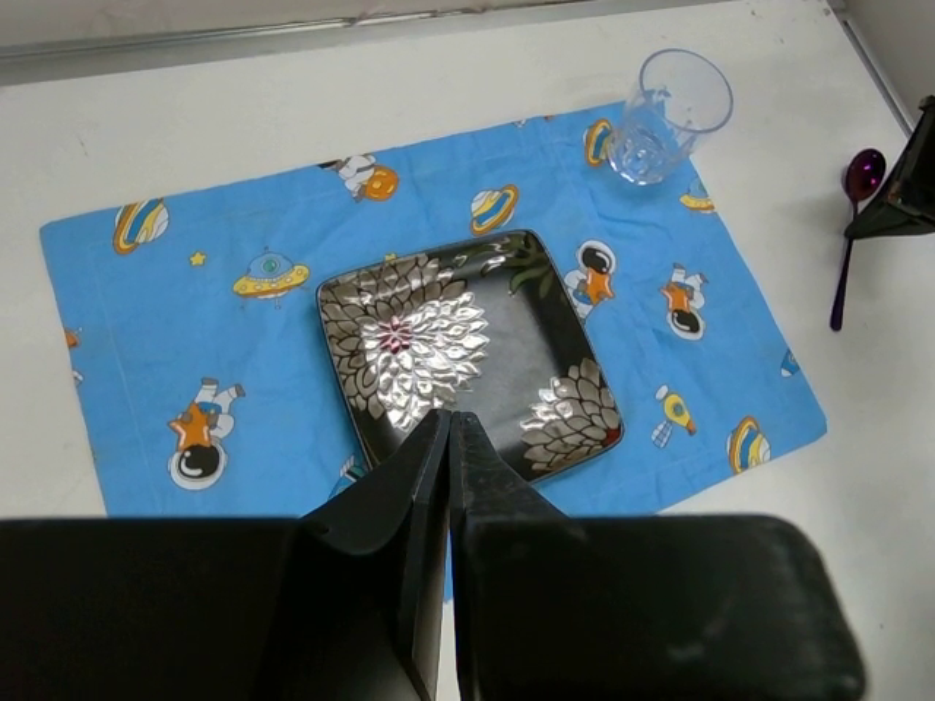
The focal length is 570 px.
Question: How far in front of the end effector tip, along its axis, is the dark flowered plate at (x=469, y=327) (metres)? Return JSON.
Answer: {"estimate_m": 0.222}

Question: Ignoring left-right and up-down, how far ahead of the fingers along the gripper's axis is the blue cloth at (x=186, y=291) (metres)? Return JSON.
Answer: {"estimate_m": 0.226}

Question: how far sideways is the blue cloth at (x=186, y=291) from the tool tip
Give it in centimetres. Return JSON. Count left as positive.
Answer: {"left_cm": 20.7}

